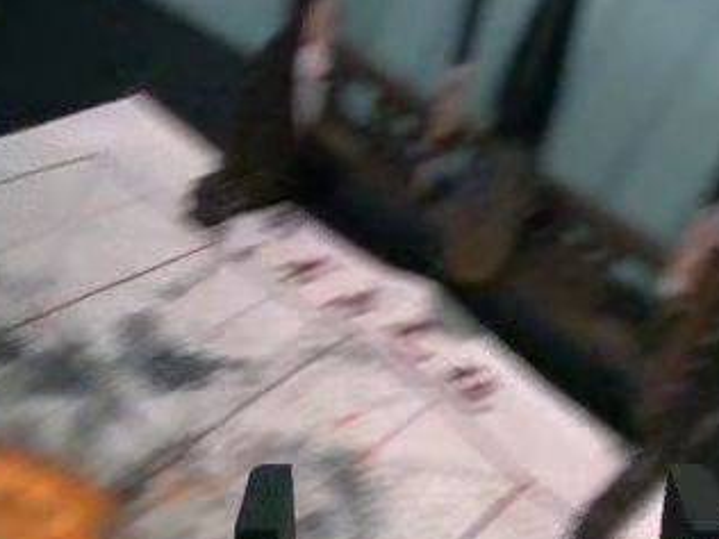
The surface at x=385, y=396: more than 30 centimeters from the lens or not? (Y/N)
Y
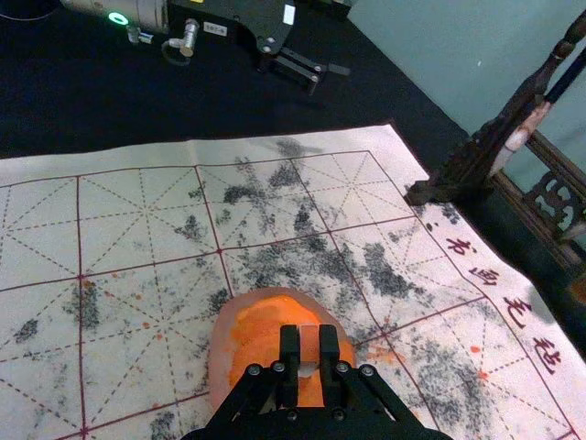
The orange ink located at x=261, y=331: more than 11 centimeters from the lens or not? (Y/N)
Y
